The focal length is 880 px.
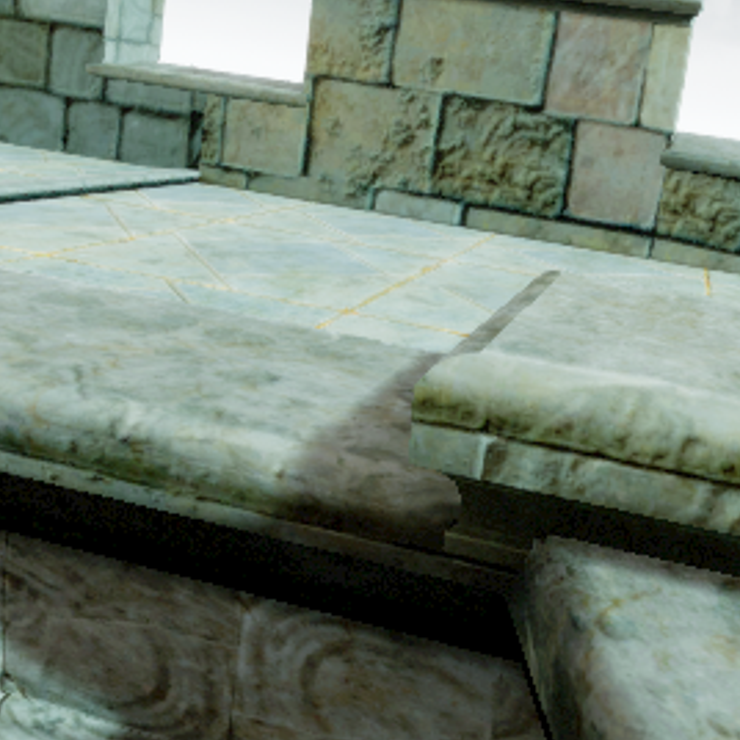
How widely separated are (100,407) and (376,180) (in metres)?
3.88

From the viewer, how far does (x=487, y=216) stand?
5120 mm

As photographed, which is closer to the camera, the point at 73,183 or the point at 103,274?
the point at 103,274

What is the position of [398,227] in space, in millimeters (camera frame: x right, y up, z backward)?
(174, 808, -4916)

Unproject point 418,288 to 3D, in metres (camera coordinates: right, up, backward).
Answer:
(0.20, 0.33, -3.49)

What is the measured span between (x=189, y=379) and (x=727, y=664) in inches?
43.9

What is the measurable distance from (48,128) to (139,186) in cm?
125

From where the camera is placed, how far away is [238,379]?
182cm

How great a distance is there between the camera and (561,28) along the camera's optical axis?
468 centimetres

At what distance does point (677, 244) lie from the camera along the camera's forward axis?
4757mm

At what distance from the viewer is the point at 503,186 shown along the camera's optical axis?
5.04m

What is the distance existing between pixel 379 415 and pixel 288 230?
2870 mm

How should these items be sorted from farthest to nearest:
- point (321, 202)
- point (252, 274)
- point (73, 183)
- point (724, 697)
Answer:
point (321, 202) > point (73, 183) > point (252, 274) > point (724, 697)

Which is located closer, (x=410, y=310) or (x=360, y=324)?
(x=360, y=324)

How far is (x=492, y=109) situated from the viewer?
16.2 ft

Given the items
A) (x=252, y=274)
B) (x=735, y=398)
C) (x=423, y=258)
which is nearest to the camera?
(x=735, y=398)

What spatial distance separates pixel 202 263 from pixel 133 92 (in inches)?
108

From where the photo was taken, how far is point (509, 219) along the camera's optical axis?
5075 millimetres

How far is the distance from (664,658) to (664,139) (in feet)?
13.5

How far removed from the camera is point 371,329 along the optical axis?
9.37 feet

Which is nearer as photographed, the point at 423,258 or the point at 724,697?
the point at 724,697

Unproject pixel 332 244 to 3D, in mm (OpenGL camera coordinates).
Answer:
(-158, 607, -4208)

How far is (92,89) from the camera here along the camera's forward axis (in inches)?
229
